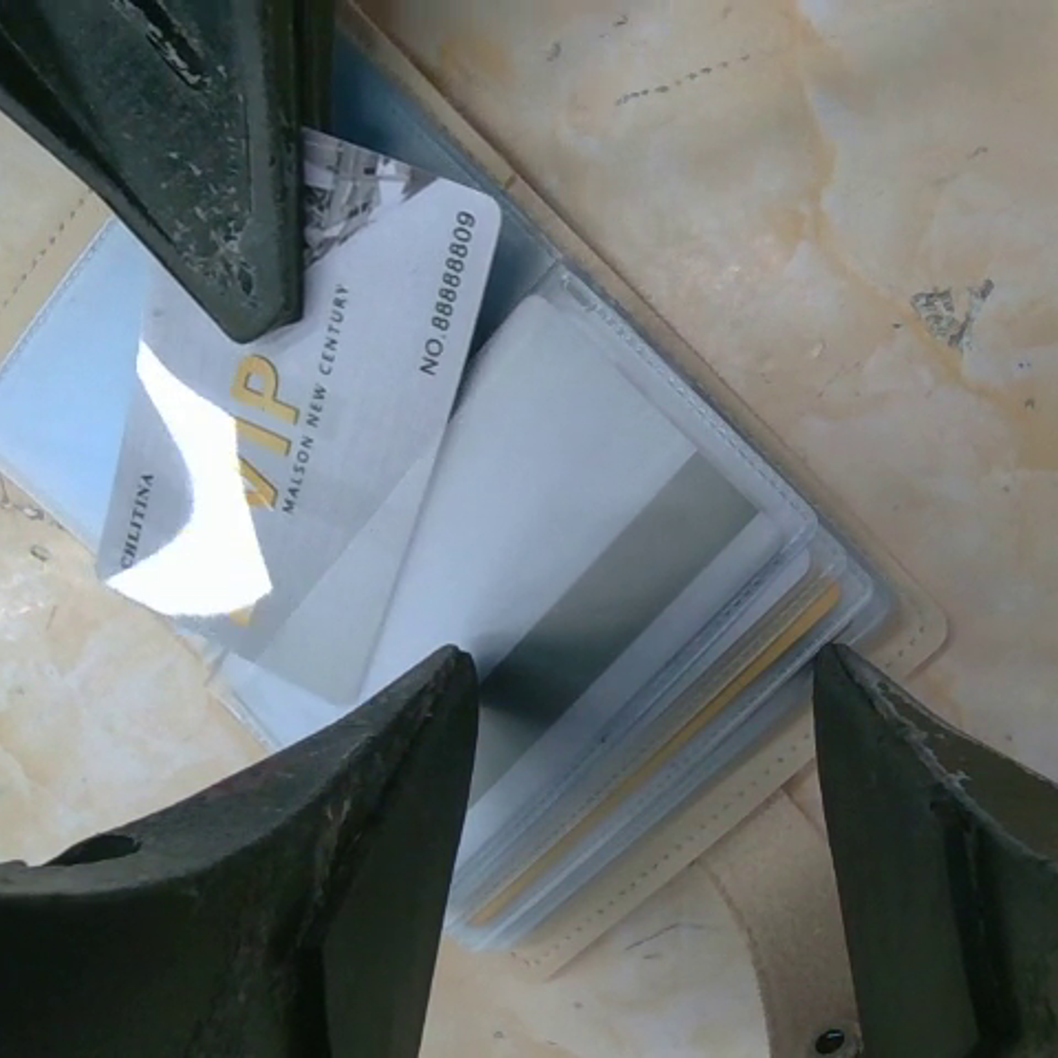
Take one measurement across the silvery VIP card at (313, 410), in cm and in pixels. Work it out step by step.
True size ≈ 5.1 cm
Opposite edges: (137, 352), (432, 450)
Size in pixels = √((432 − 137)² + (450 − 352)²) = 311 px
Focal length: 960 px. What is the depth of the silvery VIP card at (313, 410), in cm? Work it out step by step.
Depth = focal length × true size ÷ size in pixels = 960 × 5.1 ÷ 311 = 15.7 cm
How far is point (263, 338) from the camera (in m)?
0.147
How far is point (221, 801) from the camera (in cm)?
8.5
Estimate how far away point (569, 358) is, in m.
0.143
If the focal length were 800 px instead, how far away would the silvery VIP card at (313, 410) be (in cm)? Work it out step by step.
Depth = focal length × true size ÷ size in pixels = 800 × 5.1 ÷ 311 = 13.1 cm
